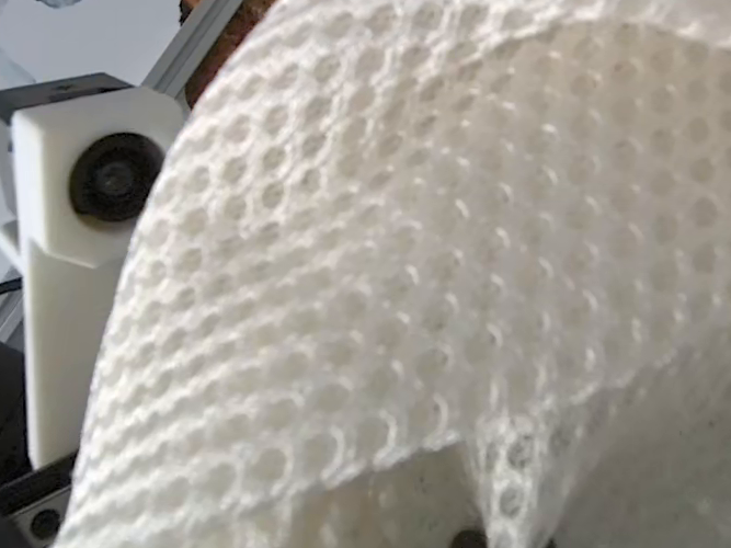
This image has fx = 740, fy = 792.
Depth-wise, pixel (139, 101) or pixel (436, 101): which comes first?
(a) pixel (436, 101)
(b) pixel (139, 101)
(a) pixel (436, 101)
Using depth, how far is pixel (179, 435) from pixel (601, 231)?
(a) 2.8 cm
(b) 5.4 cm
(c) 10.7 cm
(b) 5.4 cm
Distance, pixel (436, 101) to pixel (460, 127)?
0.4 cm.
